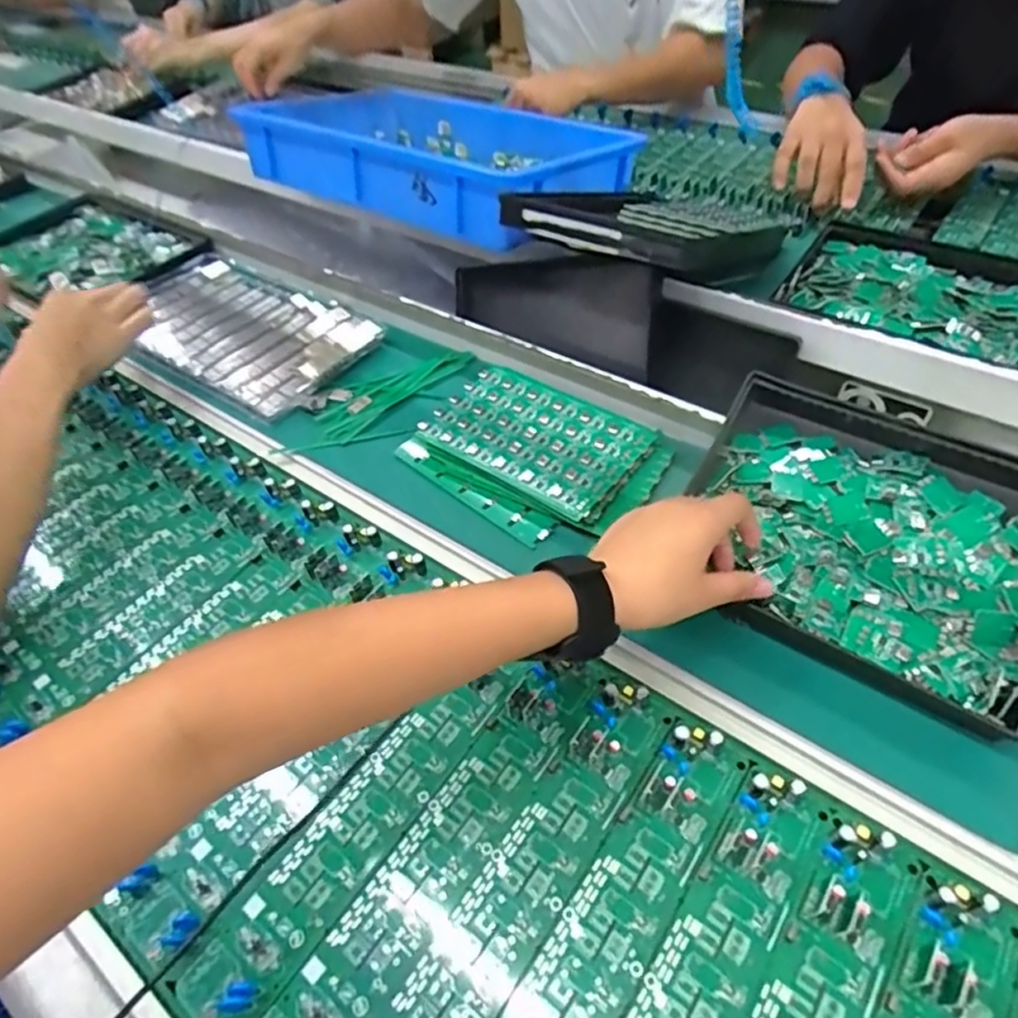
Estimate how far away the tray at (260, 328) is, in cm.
70.5
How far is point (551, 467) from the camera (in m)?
0.530
